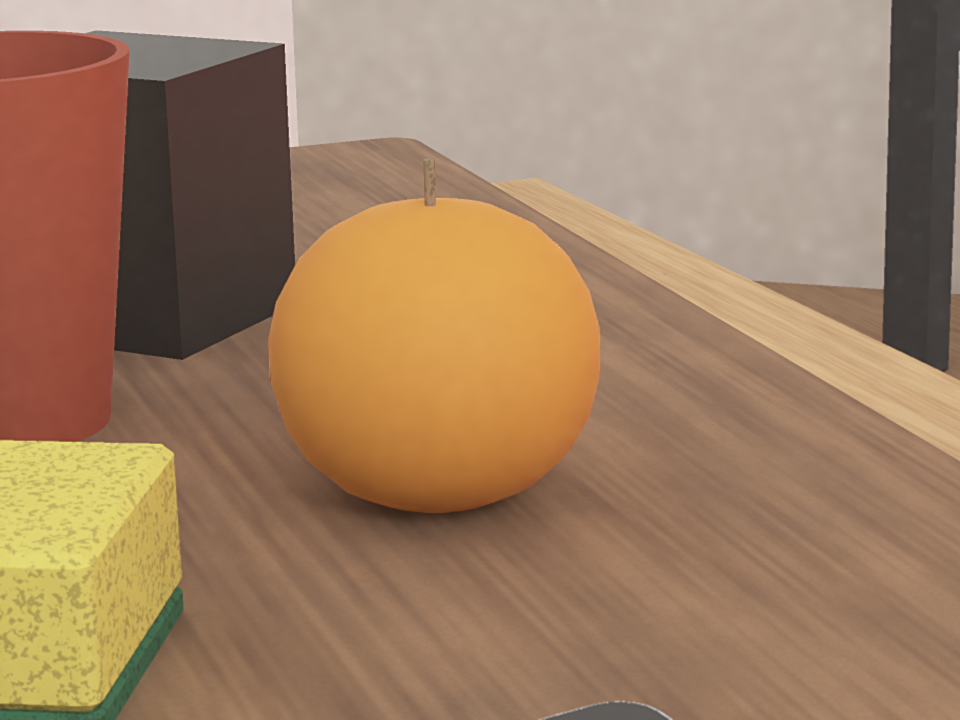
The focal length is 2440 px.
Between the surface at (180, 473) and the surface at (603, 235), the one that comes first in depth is the surface at (180, 473).
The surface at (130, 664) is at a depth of 46cm.
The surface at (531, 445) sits 52cm from the camera.
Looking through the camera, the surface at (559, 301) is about 52cm away.
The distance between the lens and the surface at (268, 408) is 62cm.
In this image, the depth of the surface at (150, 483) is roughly 47cm.
